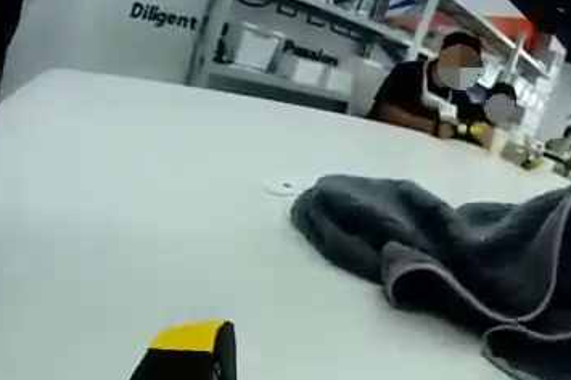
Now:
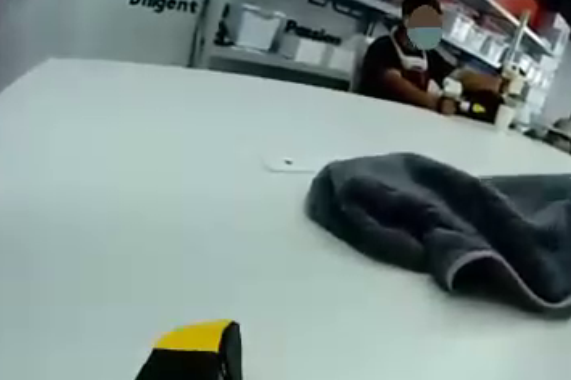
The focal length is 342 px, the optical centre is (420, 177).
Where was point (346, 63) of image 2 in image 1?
[343, 85]
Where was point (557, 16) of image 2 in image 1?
[552, 38]
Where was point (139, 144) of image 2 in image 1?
[143, 162]
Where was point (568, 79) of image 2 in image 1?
[563, 101]
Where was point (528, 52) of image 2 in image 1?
[523, 74]
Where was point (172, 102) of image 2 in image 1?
[174, 121]
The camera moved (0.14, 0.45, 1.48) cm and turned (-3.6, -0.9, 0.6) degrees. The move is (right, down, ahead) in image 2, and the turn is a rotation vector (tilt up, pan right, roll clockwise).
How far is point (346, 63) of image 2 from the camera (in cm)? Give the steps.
Same point in image 1: (343, 85)
Lens distortion: too large to triangulate
Depth ~ 233.4 cm
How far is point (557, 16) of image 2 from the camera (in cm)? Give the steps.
Same point in image 1: (552, 38)
Lens distortion: too large to triangulate
Depth ~ 465.2 cm
